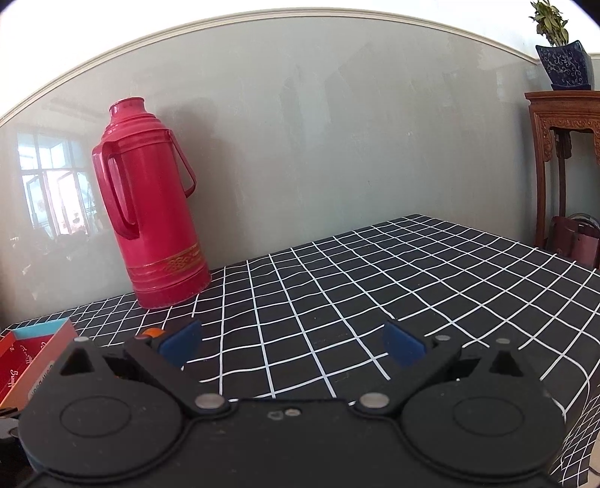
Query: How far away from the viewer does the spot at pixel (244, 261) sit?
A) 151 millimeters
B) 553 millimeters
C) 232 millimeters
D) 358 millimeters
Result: B
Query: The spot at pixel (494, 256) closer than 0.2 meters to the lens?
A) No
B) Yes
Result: A
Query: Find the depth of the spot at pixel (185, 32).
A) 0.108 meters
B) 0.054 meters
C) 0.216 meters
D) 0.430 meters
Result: D
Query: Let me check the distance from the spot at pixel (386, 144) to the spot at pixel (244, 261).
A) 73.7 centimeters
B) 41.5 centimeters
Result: B
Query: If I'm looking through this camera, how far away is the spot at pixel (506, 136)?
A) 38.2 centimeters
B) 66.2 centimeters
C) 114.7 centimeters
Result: B
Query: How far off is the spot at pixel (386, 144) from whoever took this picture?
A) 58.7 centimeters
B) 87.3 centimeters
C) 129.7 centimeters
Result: A
